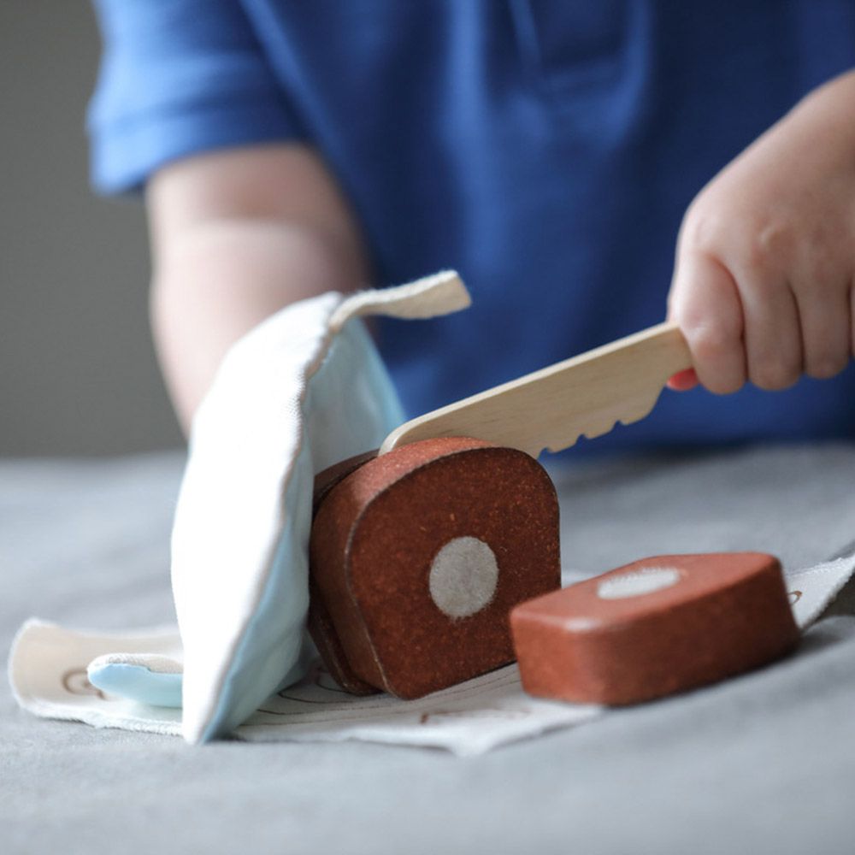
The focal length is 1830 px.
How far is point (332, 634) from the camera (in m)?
0.422
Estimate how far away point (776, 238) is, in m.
0.504
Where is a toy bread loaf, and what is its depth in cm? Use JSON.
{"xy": [430, 563], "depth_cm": 40.9}
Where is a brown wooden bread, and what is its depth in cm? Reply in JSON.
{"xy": [655, 627], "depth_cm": 37.0}
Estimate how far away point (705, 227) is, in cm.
50.4
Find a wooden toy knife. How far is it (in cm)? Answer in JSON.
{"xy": [562, 398], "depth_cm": 46.3}
